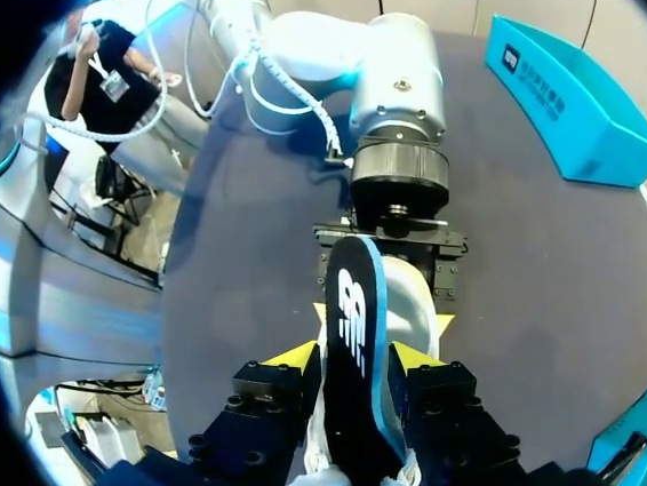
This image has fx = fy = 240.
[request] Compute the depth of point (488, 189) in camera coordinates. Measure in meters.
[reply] Around 0.247 meters.
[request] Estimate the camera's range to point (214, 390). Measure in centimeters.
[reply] Around 24.5 centimeters.
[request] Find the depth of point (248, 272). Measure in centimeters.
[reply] Around 28.9 centimeters.
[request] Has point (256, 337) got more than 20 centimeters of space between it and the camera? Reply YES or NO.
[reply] YES.
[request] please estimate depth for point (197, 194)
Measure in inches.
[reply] Around 14.7 inches.
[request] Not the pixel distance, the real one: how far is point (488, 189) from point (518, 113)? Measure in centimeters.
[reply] Around 21.7 centimeters.
